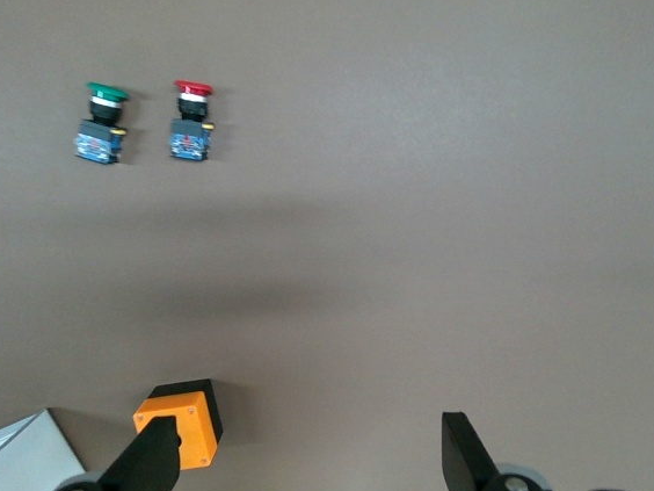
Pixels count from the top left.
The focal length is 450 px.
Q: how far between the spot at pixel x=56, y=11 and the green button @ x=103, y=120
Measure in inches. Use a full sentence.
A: A string stretched from the spot at pixel x=56, y=11 to the green button @ x=103, y=120 would measure 4.9 inches.
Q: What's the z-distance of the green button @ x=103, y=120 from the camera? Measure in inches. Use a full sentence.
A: Along the camera's viewing axis, the green button @ x=103, y=120 is 18.7 inches out.
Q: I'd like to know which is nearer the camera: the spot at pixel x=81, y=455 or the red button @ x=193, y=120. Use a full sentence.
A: Of the spot at pixel x=81, y=455 and the red button @ x=193, y=120, the one in front from the camera's view is the red button @ x=193, y=120.
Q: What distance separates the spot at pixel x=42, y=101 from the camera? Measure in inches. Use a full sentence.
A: Relative to the camera, the spot at pixel x=42, y=101 sits at a depth of 19.6 inches.
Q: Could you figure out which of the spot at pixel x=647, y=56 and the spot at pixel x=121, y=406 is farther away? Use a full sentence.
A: Between the spot at pixel x=647, y=56 and the spot at pixel x=121, y=406, the greater distance from the camera belongs to the spot at pixel x=121, y=406.
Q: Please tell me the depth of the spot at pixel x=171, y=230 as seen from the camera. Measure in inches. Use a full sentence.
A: From the lens, the spot at pixel x=171, y=230 is about 20.5 inches away.
